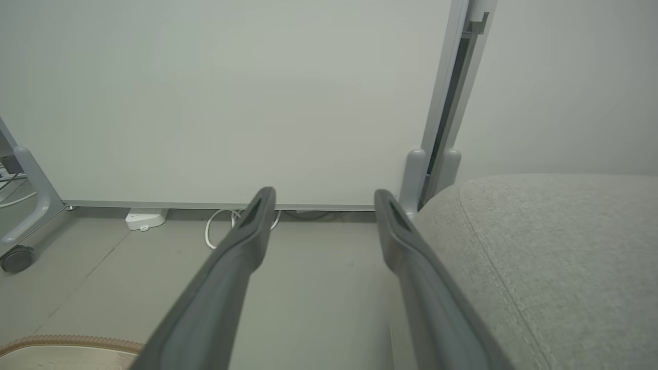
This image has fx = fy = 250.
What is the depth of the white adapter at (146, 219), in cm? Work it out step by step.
Actual size ≈ 10.3 cm
Opposite edges: (125, 219), (165, 219)
Size in the image = 165 - 125 = 40 px
Distance = focal length × actual size / size in the image = 250 × 10.3 / 40 = 64.4 cm
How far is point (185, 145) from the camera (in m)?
0.557
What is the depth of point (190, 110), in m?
0.513
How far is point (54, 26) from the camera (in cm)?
42.4
